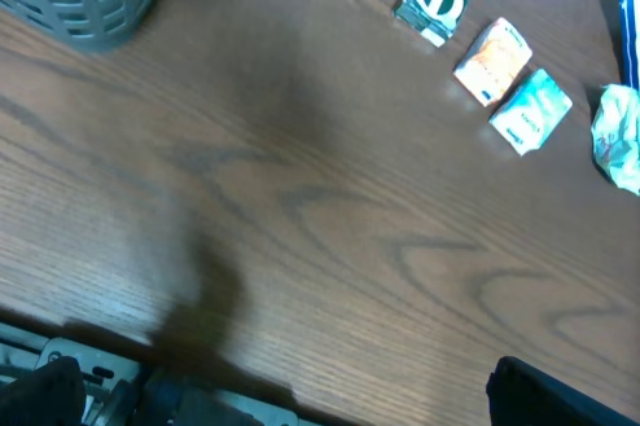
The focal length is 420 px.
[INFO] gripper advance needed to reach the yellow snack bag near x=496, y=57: 39.0 centimetres
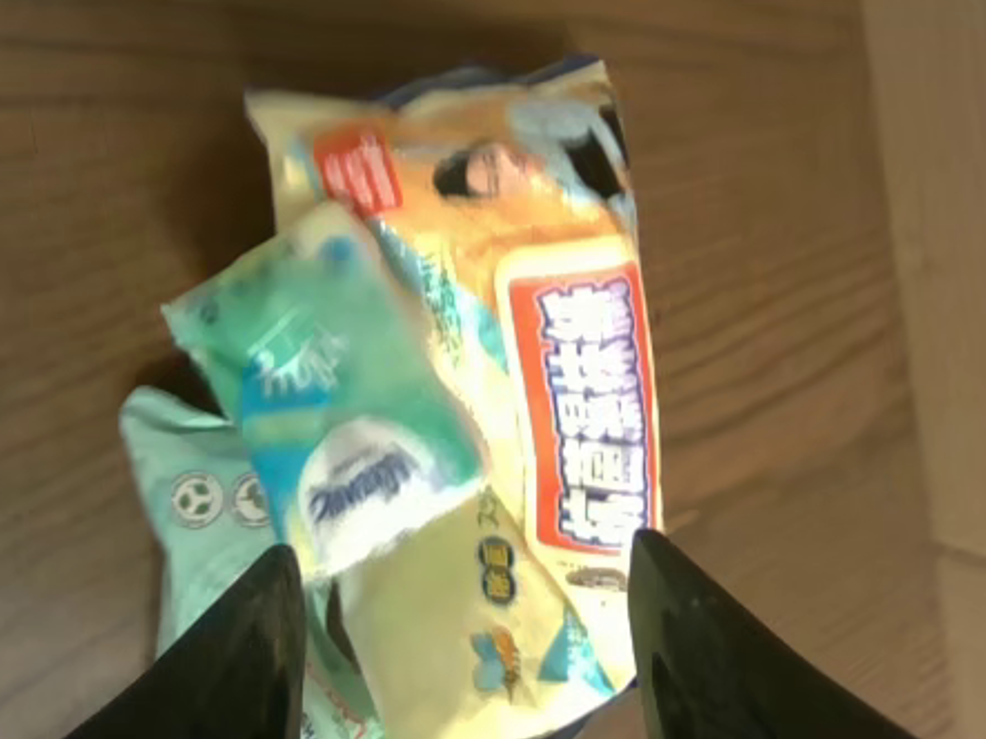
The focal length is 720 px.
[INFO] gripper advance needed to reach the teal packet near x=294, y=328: 6.9 centimetres
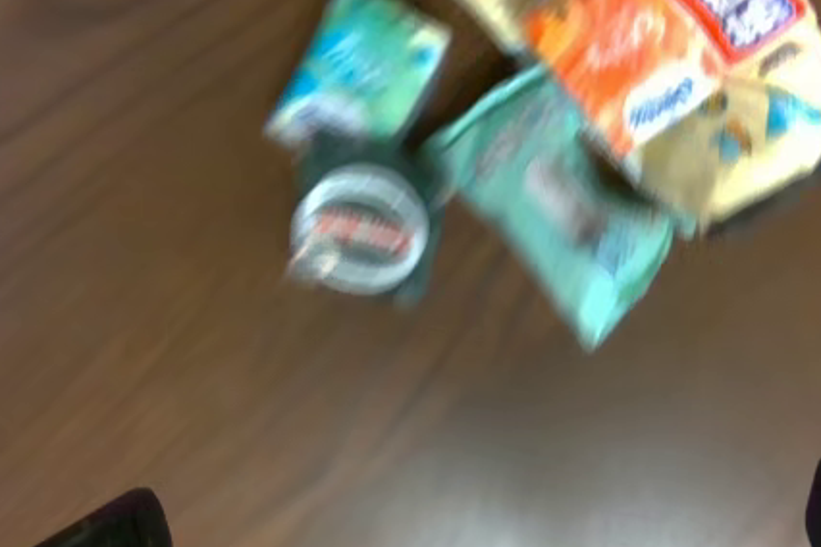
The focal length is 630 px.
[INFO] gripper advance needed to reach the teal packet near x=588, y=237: 19.5 centimetres
